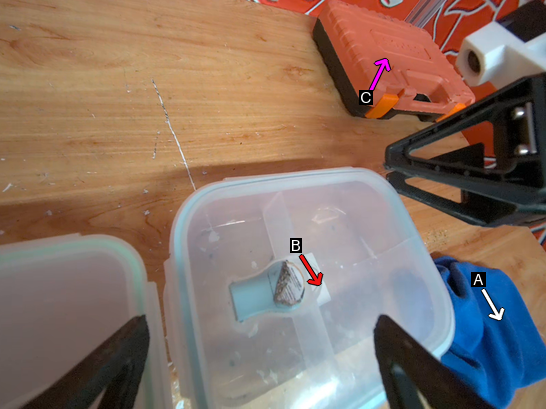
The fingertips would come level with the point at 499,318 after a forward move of 9 centimeters.
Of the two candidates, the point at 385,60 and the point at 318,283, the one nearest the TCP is the point at 318,283.
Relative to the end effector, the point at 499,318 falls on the right.
